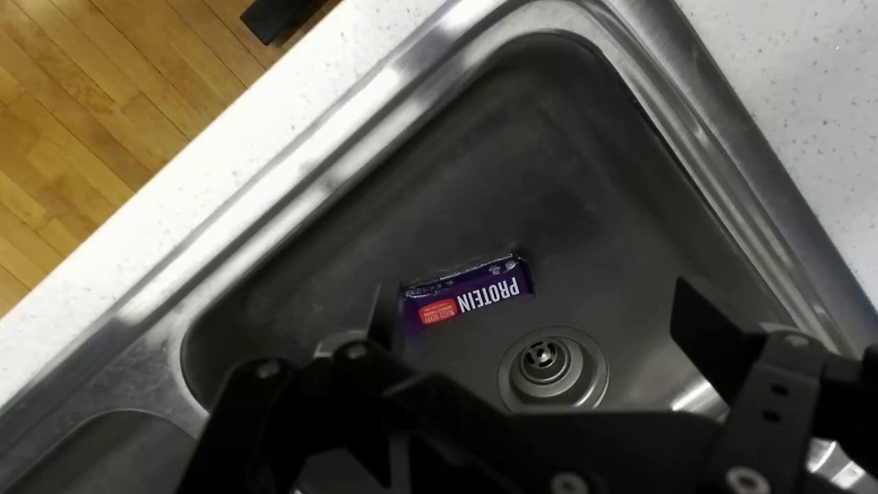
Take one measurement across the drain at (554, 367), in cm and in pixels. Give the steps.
Physical size: about 11.0 cm
Opposite edges: (499, 372), (605, 363)
Size in pixels = sqrt((605 - 499)^2 + (372 - 363)^2) = 106 px
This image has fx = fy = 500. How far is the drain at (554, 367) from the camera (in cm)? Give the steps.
Depth = focal length * physical size / size in pixels = 500 * 11.0 / 106 = 51.9 cm
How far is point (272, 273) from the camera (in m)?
0.442
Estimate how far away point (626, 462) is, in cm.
8.2
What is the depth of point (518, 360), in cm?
51.0
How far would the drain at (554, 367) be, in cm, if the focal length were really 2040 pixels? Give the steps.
Depth = focal length * physical size / size in pixels = 2040 * 11.0 / 106 = 211.7 cm
